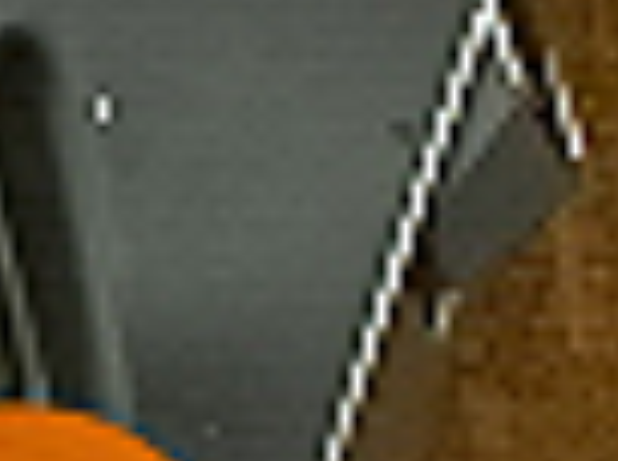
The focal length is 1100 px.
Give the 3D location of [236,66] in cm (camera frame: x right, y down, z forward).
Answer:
(-3.3, -7.2, 48.4)

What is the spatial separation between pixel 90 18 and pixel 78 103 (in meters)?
0.040

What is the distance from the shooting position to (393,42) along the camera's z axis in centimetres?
46.9

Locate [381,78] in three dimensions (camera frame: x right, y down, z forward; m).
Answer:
(0.028, -0.063, 0.469)

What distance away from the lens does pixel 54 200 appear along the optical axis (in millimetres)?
500

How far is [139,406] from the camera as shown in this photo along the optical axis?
0.485m

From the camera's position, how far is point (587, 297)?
0.739 m

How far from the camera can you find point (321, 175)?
472mm

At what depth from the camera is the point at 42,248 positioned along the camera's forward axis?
501 millimetres

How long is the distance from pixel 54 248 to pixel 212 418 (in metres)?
0.107

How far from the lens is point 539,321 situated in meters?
0.744

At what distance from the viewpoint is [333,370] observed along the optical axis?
46.7cm

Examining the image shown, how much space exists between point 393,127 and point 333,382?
109 millimetres

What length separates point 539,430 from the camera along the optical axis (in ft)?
2.454

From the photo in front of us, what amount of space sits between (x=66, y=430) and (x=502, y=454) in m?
0.607

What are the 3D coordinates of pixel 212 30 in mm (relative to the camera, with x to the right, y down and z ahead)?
(-44, -89, 489)
